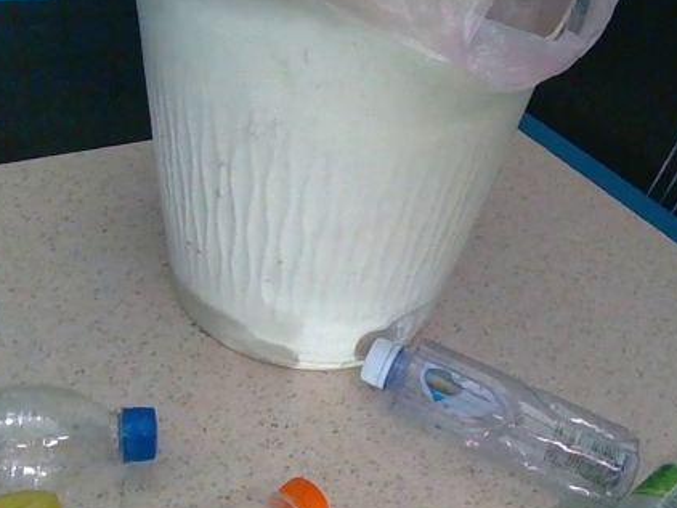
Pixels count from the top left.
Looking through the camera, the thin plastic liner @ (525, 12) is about 29 cm away.
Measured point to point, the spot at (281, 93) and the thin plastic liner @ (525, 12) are 12 cm apart.
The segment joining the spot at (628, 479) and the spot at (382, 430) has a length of 16 cm.
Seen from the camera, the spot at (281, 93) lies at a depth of 30 cm.
